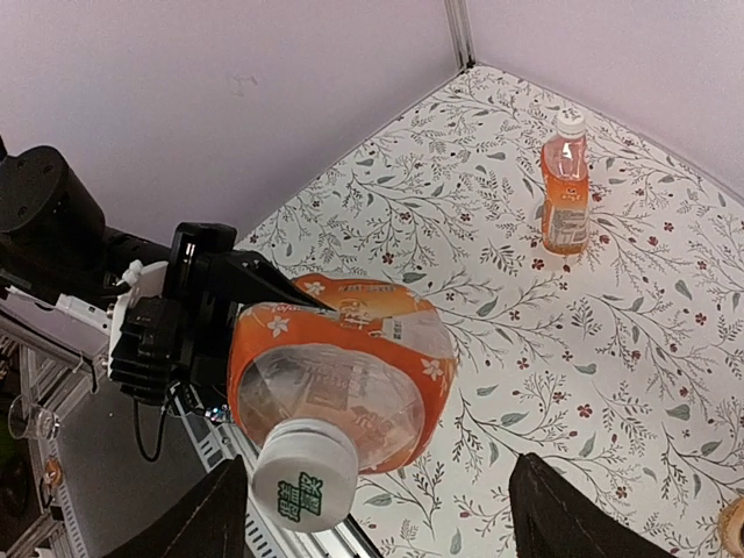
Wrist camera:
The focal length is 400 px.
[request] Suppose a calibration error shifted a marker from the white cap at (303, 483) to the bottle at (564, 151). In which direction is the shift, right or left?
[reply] Right
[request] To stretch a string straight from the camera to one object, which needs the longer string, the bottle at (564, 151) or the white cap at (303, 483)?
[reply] The bottle
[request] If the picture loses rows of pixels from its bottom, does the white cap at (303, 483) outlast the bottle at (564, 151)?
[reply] No
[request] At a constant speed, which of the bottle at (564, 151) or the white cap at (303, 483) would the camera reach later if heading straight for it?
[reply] The bottle
